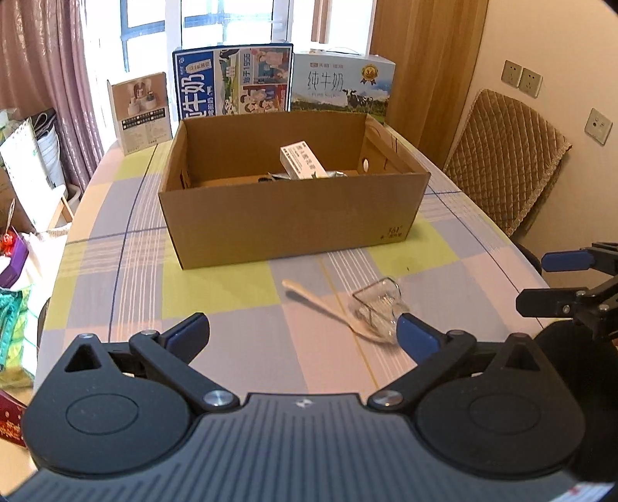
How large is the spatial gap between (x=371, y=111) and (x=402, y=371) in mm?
665

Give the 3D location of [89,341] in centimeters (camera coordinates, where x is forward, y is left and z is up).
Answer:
(7.4, 7.3, -3.3)

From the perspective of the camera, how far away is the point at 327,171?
1.812ft

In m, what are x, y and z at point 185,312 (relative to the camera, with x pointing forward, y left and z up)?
(0.315, 0.139, -0.080)

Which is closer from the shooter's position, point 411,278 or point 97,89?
point 411,278

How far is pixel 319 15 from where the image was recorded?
2.849 ft

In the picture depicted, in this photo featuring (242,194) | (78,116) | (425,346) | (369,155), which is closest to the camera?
(425,346)

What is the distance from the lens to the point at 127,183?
0.49 metres

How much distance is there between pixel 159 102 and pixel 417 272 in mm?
629

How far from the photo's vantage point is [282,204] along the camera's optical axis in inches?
12.54

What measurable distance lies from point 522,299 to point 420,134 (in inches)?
39.37

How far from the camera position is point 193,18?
211.5 cm

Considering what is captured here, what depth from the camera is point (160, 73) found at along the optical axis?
0.50 m

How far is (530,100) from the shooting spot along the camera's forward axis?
25.32 inches

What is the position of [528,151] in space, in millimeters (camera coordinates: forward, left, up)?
(673, -718, 296)

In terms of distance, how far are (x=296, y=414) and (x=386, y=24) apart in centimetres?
95.1

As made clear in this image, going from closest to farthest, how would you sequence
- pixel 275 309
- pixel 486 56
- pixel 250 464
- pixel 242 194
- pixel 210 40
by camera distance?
pixel 250 464
pixel 242 194
pixel 275 309
pixel 486 56
pixel 210 40

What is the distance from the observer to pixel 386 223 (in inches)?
15.31

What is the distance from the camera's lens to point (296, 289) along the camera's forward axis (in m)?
0.34

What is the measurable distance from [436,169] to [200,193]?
554mm

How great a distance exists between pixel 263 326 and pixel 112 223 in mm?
321

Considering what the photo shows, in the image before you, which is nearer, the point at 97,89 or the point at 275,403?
the point at 275,403

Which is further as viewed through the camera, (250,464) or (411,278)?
(411,278)
